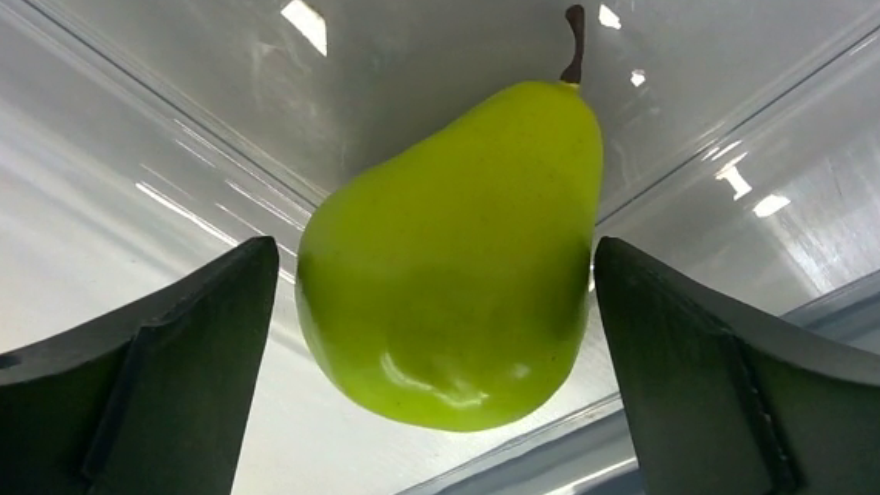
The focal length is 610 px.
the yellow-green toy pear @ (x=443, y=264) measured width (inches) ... 3
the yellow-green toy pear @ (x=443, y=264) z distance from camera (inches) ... 5
